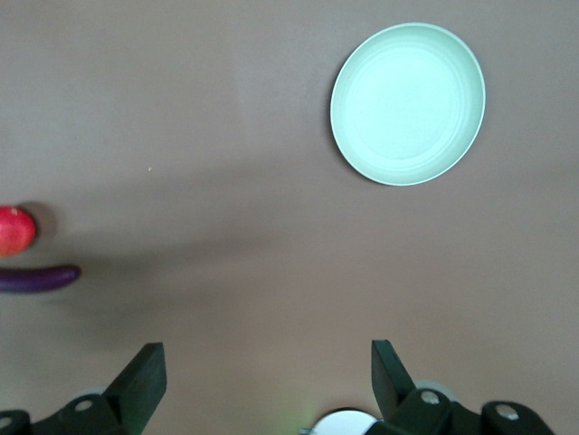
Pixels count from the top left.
Checking: how far is the spot at pixel (x=536, y=301) from my camera right now? Round it. Reply in plain English. -> About 62 centimetres.
Check: the spot at pixel (x=310, y=316) nearer than 100 centimetres to camera? Answer yes or no. -> yes
Find the depth of the spot at pixel (x=326, y=72). Round it. Reply in plain English. -> Close to 51 centimetres.
What's the distance to the spot at pixel (x=154, y=187) from the camera position? Round it. Reply in plain English. -> About 56 centimetres from the camera.
Please report the distance between the lens and the spot at pixel (x=276, y=243). Round it. Reply in plain English. -> About 58 centimetres.
